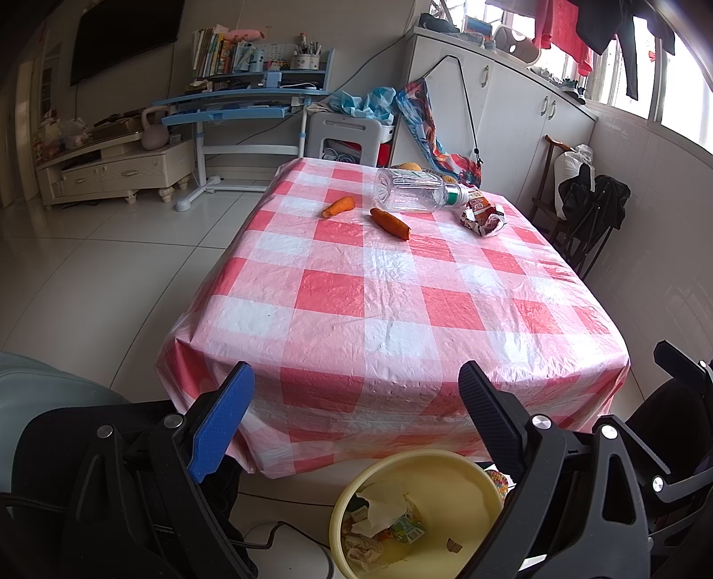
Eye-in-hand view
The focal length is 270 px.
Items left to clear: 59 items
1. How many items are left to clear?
There are 59 items left to clear.
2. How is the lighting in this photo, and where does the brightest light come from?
Daylight from the windows at the upper right lights the room, and the panes there look overexposed.
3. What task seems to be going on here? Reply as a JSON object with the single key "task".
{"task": "clearing rubbish off the table into the bin"}
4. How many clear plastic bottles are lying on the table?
One bottle
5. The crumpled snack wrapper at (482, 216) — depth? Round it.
It's about 16 in away.
